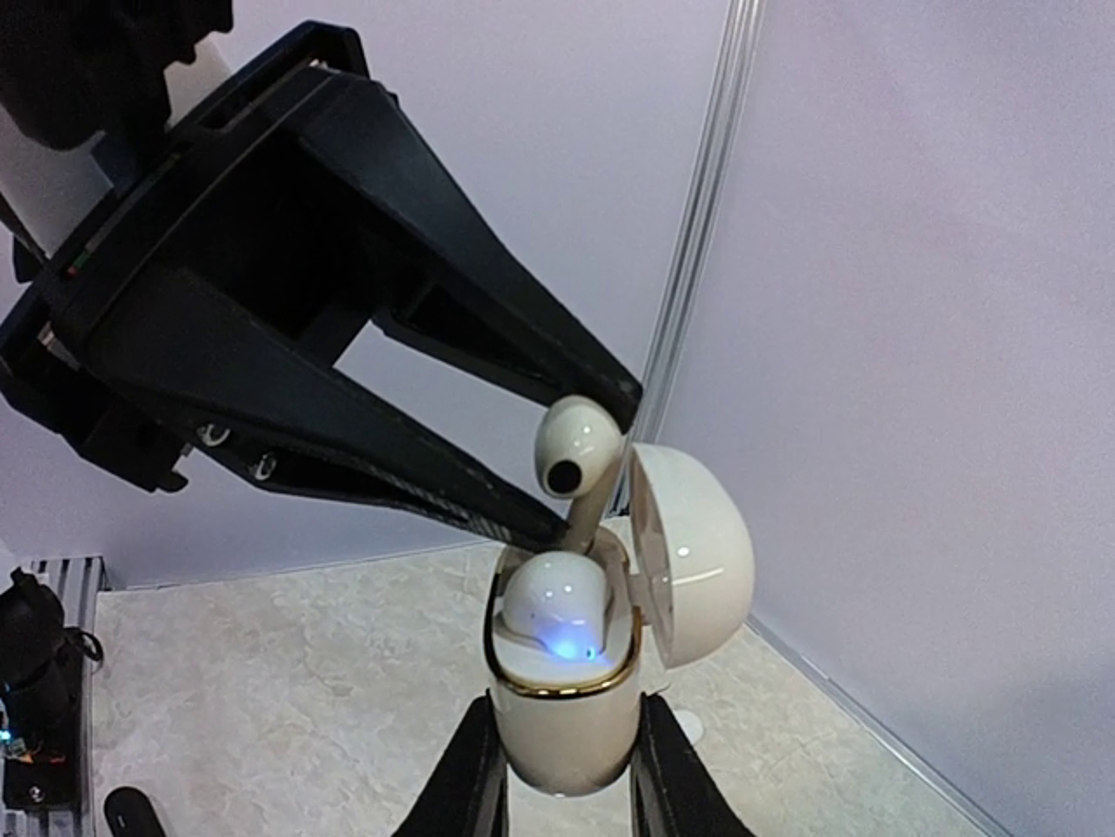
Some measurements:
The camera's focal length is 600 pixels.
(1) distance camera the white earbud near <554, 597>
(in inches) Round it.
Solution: 3
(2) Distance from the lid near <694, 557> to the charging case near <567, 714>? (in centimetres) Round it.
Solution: 3
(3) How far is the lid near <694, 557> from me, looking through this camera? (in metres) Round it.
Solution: 0.08
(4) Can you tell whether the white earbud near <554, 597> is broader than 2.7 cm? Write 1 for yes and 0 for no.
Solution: 0
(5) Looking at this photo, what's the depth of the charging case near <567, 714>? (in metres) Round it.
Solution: 0.07
